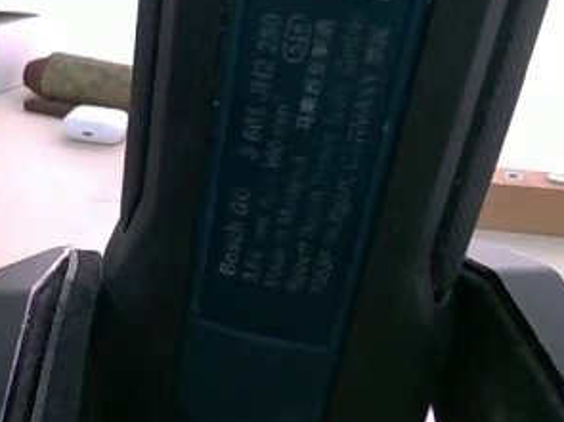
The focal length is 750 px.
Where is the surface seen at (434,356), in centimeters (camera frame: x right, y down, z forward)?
(1.5, 1.4, 7.7)

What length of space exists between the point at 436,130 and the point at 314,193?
0.011 meters

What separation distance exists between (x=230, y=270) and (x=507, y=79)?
0.028 metres

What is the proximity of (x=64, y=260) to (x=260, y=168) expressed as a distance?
0.030 meters

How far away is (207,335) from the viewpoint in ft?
0.229

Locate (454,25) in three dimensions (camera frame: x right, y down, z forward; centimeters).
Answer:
(1.3, -1.4, 6.2)

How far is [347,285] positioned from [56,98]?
64.5 cm

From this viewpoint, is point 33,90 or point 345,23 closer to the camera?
point 345,23

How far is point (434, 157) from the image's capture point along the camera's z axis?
0.065 meters

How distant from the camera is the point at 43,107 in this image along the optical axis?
0.651 metres

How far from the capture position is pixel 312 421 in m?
0.073

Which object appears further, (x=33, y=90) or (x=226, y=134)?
(x=33, y=90)

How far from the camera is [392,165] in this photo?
64mm

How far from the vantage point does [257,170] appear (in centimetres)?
6.4

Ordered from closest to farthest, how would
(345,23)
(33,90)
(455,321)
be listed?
(345,23) < (455,321) < (33,90)

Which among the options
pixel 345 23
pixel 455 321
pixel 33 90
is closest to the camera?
pixel 345 23

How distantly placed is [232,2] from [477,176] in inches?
1.01

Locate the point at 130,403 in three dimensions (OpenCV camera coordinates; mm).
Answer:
(-16, 20, 77)

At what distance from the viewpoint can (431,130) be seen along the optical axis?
64 millimetres

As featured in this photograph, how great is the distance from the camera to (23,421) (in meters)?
0.059

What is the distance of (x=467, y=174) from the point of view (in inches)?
2.66
